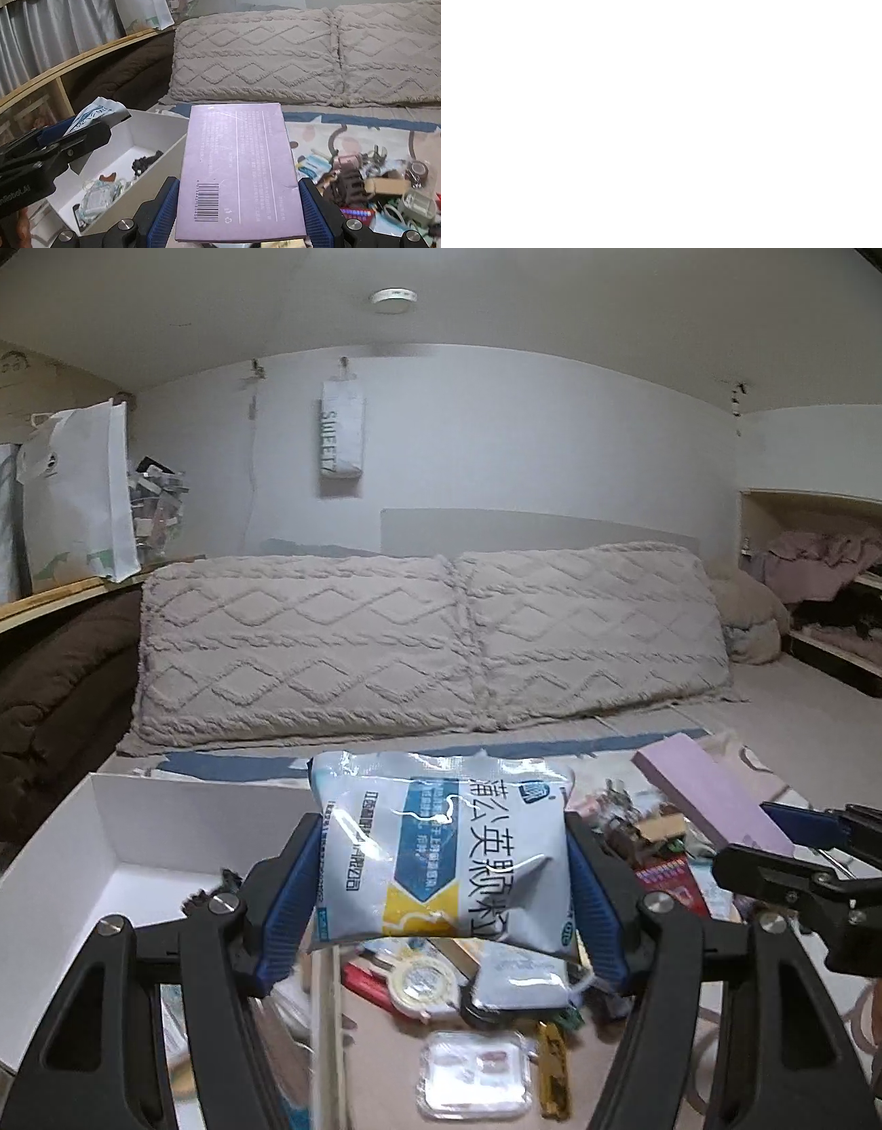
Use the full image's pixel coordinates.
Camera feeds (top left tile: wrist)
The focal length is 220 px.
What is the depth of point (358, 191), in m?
0.263
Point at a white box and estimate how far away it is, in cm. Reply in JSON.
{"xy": [152, 129], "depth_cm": 50.0}
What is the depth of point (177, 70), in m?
0.838
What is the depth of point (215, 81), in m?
0.768
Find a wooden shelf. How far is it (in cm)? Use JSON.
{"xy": [59, 72], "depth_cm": 51.8}
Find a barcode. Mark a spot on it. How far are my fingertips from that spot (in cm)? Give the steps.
Where the fingertips would meet: pixel (240, 185), depth ≈ 12.9 cm
Barcode: pixel (208, 203), depth ≈ 10.4 cm
Ahead = object depth − fingertip depth = 10.4 − 12.9 = -2.5 cm
Right of the fingertips ≈ -1.7 cm
Down from the fingertips ≈ 0.3 cm
Straight-line distance = √(ahead² + right² + down²) = √((-2.5)² + (-1.7)² + 0.3²) = 3.0 cm
